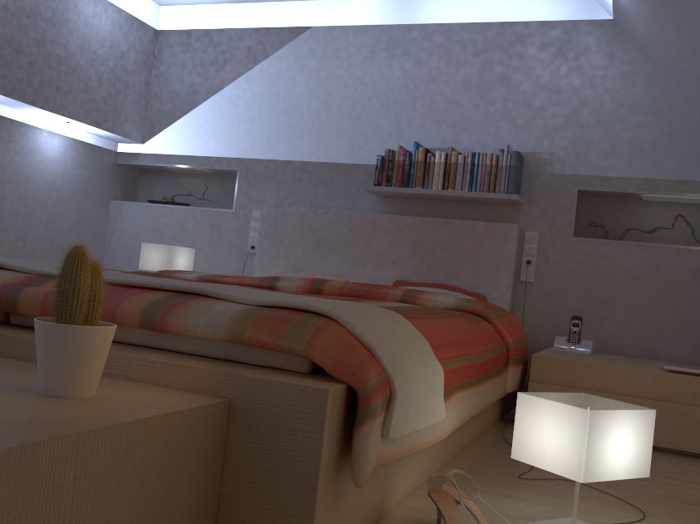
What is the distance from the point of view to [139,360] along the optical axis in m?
1.56

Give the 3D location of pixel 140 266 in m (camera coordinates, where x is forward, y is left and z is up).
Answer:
(4.56, 1.30, -0.03)

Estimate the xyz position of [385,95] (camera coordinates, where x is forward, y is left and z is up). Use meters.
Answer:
(4.64, -0.22, 1.05)

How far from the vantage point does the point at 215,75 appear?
16.7 ft

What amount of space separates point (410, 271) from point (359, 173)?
28.7 inches

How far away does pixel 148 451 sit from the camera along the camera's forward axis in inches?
48.5

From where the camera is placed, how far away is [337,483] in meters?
1.49

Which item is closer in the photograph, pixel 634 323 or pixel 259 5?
pixel 634 323

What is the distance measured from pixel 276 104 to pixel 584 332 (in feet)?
8.00

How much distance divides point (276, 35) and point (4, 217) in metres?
2.09

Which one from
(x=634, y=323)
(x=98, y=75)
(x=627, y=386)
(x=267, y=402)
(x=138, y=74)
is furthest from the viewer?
(x=138, y=74)

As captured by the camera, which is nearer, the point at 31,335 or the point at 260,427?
the point at 260,427

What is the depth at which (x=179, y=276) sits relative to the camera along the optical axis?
12.4ft

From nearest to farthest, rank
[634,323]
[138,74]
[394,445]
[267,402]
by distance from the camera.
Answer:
[267,402] → [394,445] → [634,323] → [138,74]

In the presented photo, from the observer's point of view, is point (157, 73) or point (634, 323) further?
point (157, 73)

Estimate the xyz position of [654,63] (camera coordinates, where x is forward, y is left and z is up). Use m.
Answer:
(4.08, -1.68, 1.10)

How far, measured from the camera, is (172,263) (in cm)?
451

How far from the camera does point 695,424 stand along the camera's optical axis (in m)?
3.05

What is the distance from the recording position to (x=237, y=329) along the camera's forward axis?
5.18 ft

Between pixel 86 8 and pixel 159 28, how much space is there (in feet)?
2.42

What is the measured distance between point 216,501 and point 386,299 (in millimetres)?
1982

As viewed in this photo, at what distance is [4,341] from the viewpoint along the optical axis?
169cm

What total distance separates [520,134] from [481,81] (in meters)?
0.41
